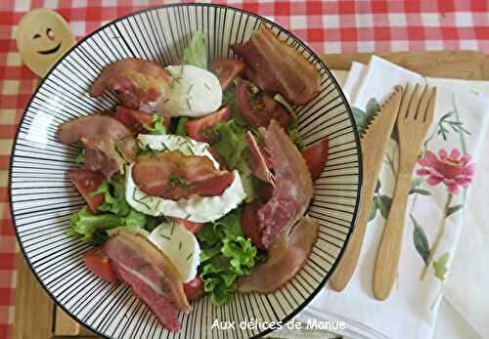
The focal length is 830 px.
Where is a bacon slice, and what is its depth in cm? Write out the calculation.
Position in the image: (285, 186)
Endpoints: (269, 247), (278, 123)
Span in pixels = sqrt((278 - 269)**2 + (247 - 123)**2) = 124 px
Real span ~ 8.7 cm
Distance from the camera = focal length * real span / span in pixels = 830 * 8.7 / 124 = 58.2 cm
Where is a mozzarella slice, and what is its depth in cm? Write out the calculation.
Position in the image: (183, 205)
Endpoints: (128, 166), (237, 206)
Span in pixels = sqrt((237 - 128)**2 + (206 - 166)**2) = 116 px
Real span ~ 8.1 cm
Distance from the camera = focal length * real span / span in pixels = 830 * 8.1 / 116 = 58.0 cm
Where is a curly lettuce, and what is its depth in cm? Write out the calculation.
Position in the image: (225, 256)
Endpoints: (219, 305), (230, 212)
Span in pixels = sqrt((230 - 219)**2 + (305 - 212)**2) = 94 px
Real span ~ 6.6 cm
Distance from the camera = focal length * real span / span in pixels = 830 * 6.6 / 94 = 58.3 cm
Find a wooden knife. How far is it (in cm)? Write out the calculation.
Position in the image: (371, 176)
Endpoints: (339, 289), (396, 86)
Span in pixels = sqrt((396 - 339)**2 + (289 - 86)**2) = 211 px
Real span ~ 16.3 cm
Distance from the camera = focal length * real span / span in pixels = 830 * 16.3 / 211 = 64.1 cm
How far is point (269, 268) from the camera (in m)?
0.579
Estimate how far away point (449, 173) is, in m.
0.650
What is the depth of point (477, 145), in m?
0.658
